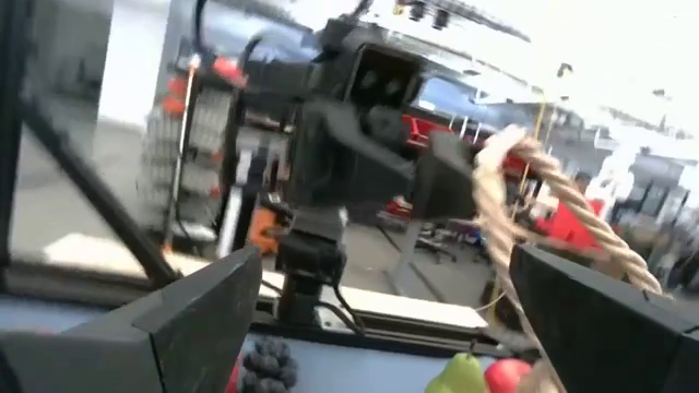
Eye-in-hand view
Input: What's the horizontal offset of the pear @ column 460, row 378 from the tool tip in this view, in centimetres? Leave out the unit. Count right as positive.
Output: 10.1
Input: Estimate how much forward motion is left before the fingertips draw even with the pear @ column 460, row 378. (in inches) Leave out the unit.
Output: 7.0
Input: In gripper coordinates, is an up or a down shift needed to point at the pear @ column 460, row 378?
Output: down
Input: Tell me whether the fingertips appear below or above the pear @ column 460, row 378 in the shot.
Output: above
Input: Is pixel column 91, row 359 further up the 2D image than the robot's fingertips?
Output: no
